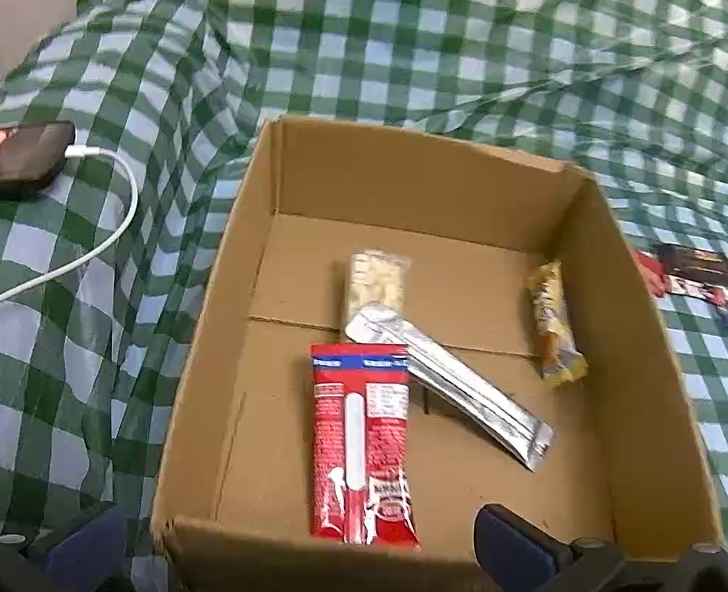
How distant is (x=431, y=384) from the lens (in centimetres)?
34.6

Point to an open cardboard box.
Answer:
(211, 343)

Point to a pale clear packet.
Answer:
(377, 278)

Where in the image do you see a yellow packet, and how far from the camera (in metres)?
[554,325], 0.396 metres

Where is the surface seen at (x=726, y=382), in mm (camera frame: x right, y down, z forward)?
(378, 72, 459)

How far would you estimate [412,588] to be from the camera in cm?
21.5

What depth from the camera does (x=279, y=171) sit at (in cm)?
45.0

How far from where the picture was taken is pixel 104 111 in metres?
0.38

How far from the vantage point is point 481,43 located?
2.114ft

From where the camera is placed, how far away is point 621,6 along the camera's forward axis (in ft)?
2.00

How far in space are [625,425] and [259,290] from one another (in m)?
0.29

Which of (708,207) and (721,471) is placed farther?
(708,207)

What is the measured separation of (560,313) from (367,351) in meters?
0.17

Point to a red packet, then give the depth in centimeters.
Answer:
(362, 444), 31.0 centimeters

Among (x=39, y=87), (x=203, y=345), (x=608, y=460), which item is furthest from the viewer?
(x=39, y=87)

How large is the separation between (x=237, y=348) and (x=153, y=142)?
201 millimetres

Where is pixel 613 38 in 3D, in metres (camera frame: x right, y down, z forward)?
(0.352, -0.368, 0.633)

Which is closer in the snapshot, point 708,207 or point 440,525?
point 440,525

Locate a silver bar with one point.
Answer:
(456, 387)

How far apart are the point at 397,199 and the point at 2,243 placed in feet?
1.05

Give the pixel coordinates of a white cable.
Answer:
(30,285)

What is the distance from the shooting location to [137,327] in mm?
405

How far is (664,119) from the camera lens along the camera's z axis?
2.255 feet
